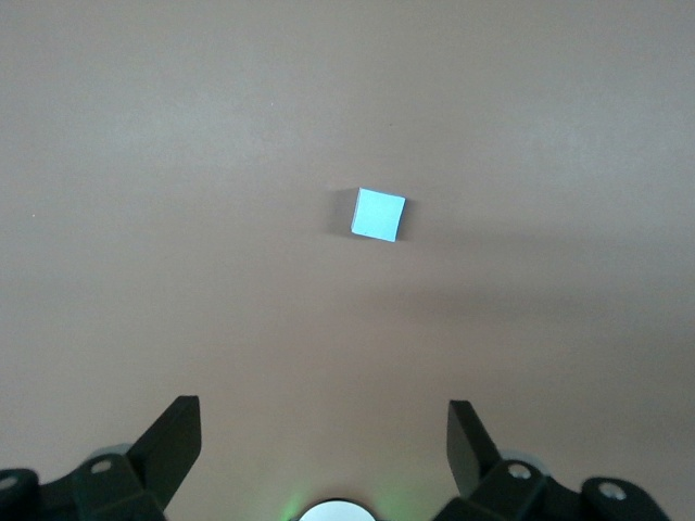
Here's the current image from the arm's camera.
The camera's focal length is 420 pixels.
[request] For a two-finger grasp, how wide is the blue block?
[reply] about 0.059 m
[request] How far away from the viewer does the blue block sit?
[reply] about 0.556 m
